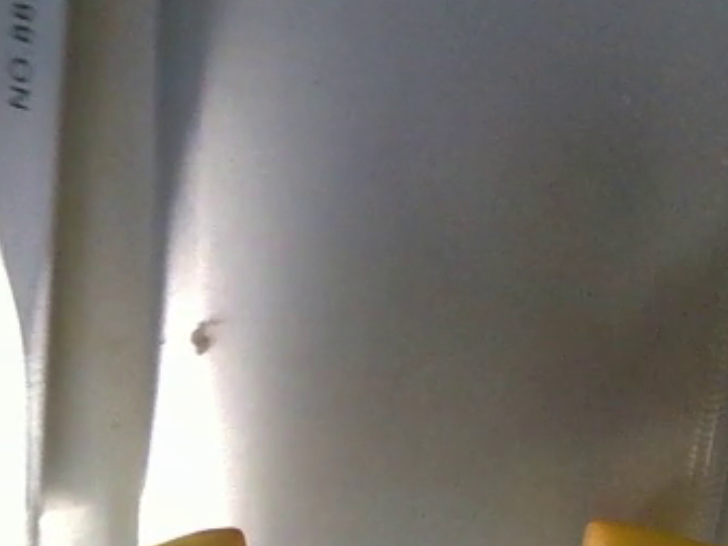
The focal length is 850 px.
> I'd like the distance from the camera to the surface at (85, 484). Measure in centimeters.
I'd estimate 11.0 centimetres.
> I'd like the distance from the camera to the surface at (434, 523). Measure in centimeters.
I'd estimate 9.8 centimetres.
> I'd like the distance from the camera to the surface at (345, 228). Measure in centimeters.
I'd estimate 9.2 centimetres.
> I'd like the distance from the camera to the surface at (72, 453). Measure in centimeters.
I'd estimate 11.0 centimetres.
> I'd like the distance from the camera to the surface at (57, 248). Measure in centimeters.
I'd estimate 10.1 centimetres.
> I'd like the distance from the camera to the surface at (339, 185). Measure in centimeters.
I'd estimate 9.1 centimetres.
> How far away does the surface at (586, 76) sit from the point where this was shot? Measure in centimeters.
The depth is 8.4 centimetres.
